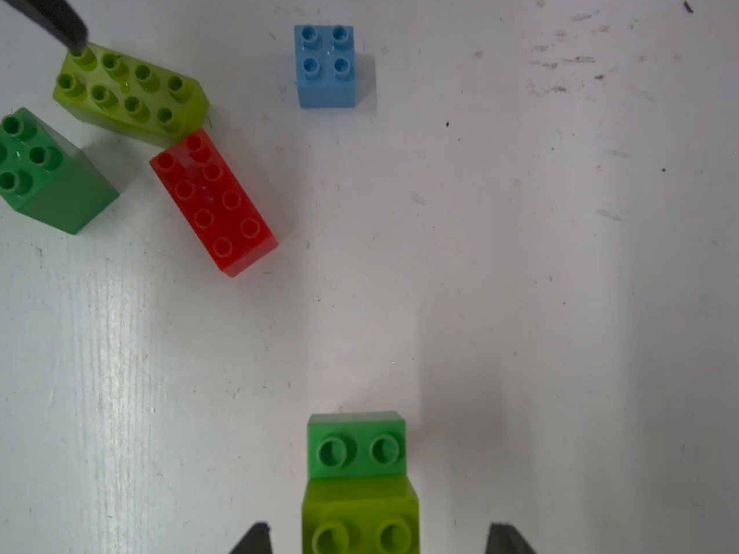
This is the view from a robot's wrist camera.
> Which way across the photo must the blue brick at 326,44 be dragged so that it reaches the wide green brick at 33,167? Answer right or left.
left
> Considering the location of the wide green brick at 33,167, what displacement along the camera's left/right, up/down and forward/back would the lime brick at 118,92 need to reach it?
0.022 m to the left / 0.044 m down / 0.024 m back
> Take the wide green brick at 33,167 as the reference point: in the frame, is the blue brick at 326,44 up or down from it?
up
